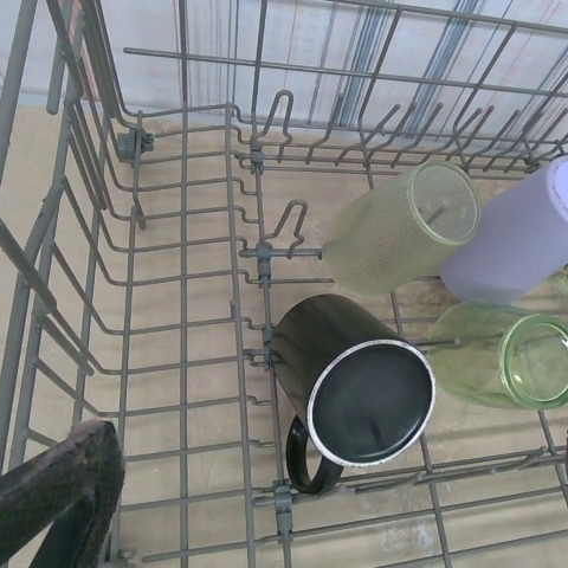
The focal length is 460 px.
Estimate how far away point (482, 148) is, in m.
0.554
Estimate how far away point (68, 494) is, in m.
0.077
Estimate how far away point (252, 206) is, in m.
0.441
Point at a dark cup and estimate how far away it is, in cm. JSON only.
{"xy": [359, 391], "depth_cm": 26.1}
